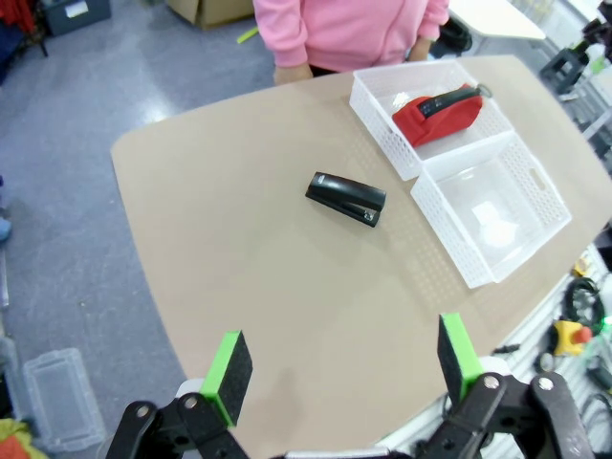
Q: How far does the pouch located at (x=437, y=114) sit from the stapler located at (x=345, y=200)?
[A] 44.3 centimeters [B] 162.9 centimeters [C] 84.9 centimeters [D] 23.1 centimeters
A: [D]
Q: Work out whether the stapler located at (x=345, y=200) or the point at (x=285, y=362) is the more distant one.
[A] the stapler located at (x=345, y=200) [B] the point at (x=285, y=362)
A: [A]
Q: From where the camera stands, is the pouch located at (x=437, y=114) or the point at (x=169, y=86) closer?
[A] the point at (x=169, y=86) [B] the pouch located at (x=437, y=114)
A: [B]
Q: I'm trying to tell which is farther from the camera, the point at (x=445, y=51) or the point at (x=530, y=393).
[A] the point at (x=445, y=51) [B] the point at (x=530, y=393)
A: [A]
